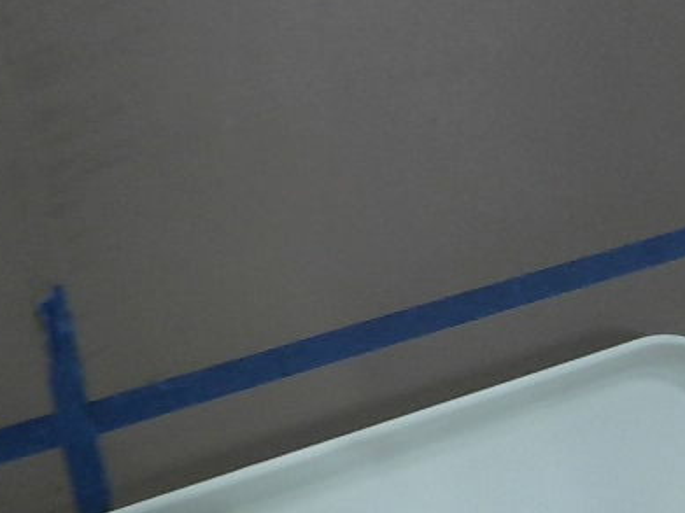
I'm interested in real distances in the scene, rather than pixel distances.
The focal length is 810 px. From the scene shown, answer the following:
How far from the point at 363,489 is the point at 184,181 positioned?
0.111 meters

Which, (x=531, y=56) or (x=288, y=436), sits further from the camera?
(x=531, y=56)

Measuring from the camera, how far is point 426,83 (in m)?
0.286

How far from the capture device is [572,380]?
0.851 feet

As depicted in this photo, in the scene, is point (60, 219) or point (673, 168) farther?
point (673, 168)

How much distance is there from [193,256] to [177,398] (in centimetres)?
4.4

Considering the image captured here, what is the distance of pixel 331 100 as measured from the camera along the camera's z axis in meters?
0.278

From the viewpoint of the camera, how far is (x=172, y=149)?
264 millimetres

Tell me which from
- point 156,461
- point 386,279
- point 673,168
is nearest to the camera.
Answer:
point 156,461

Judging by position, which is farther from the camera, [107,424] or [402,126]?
[402,126]

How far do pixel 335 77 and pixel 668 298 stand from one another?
138mm

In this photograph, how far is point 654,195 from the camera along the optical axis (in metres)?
0.290

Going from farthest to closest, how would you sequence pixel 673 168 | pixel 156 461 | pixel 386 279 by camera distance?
pixel 673 168
pixel 386 279
pixel 156 461

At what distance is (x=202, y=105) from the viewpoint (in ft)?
0.885

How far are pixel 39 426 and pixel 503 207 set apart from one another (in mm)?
162

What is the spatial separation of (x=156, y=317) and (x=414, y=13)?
0.140 m

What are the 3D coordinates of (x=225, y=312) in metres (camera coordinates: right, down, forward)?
(-0.036, 0.017, 0.252)

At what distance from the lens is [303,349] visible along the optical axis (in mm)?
252

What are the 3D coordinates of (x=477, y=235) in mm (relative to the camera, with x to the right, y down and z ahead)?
(45, -7, 273)

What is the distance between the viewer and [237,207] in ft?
0.859

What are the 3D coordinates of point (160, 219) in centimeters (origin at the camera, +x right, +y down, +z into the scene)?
(-5.7, -1.1, 25.6)

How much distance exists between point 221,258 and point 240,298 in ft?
0.046

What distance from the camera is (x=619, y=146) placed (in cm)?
29.3
